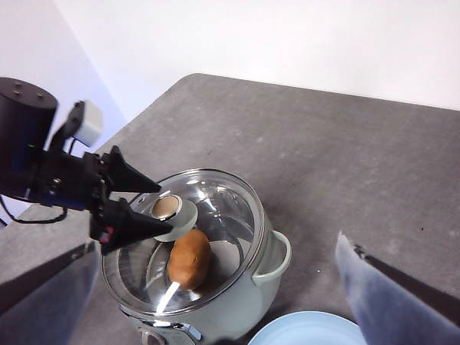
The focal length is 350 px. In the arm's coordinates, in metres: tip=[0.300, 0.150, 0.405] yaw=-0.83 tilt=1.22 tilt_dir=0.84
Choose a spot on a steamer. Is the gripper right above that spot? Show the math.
Steamer: pixel (230, 299)
Spot straight below the gripper: below the image
Gap right in the image ≈ -0.053 m
Gap up in the image ≈ 0.138 m
Image right, in the arm's axes = (cos(yaw), sin(yaw)) = (cos(-0.83), sin(-0.83)) = (0.675, -0.738)
Image up, in the arm's axes = (-sin(yaw), cos(yaw)) = (0.738, 0.675)
Move = gap right × image right + gap up × image up = -0.053 × (0.675, -0.738) + 0.138 × (0.738, 0.675) = (0.066, 0.132) m
New position = tip + move = (0.300, 0.150) + (0.066, 0.132) = (0.366, 0.282) m
Length of the move = √(0.066² + 0.132²) = 0.148 m
Lined up (within 0.02 m)? 0.148 ≥ 0.02, so no
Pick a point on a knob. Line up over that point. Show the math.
Knob: pixel (168, 207)
Spot straight below the gripper: below the image
Gap right in the image ≈ -0.118 m
Gap up in the image ≈ 0.233 m
Image right, in the arm's axes = (cos(yaw), sin(yaw)) = (cos(-0.83), sin(-0.83)) = (0.675, -0.738)
Image up, in the arm's axes = (-sin(yaw), cos(yaw)) = (0.738, 0.675)
Move = gap right × image right + gap up × image up = -0.118 × (0.675, -0.738) + 0.233 × (0.738, 0.675) = (0.092, 0.244) m
New position = tip + move = (0.300, 0.150) + (0.092, 0.244) = (0.392, 0.394) m
Length of the move = √(0.092² + 0.244²) = 0.261 m
Lined up to begin with (within 0.02 m)? 0.261 ≥ 0.02, so no
